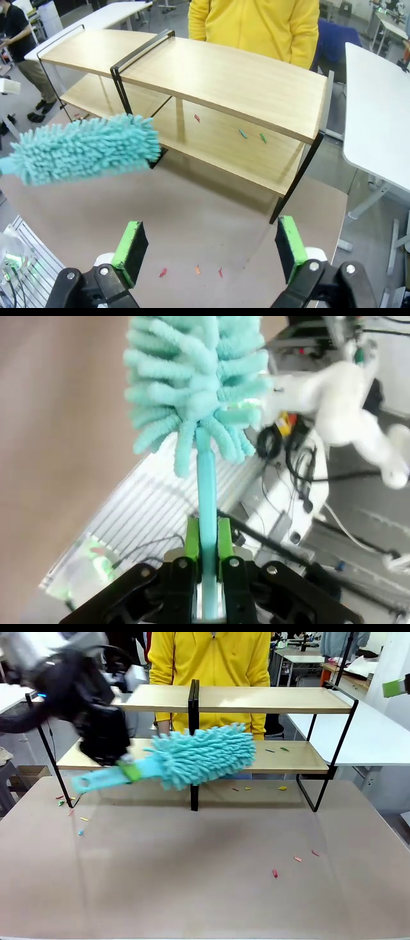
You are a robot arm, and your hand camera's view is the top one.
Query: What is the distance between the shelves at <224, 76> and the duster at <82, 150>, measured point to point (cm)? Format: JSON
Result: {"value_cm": 28.7}
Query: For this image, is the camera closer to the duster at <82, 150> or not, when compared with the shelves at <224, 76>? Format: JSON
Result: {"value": true}
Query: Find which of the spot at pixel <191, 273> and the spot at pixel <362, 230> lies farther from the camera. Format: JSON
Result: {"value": "spot at pixel <362, 230>"}
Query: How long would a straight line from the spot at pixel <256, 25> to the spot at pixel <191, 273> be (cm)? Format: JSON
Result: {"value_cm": 73.6}
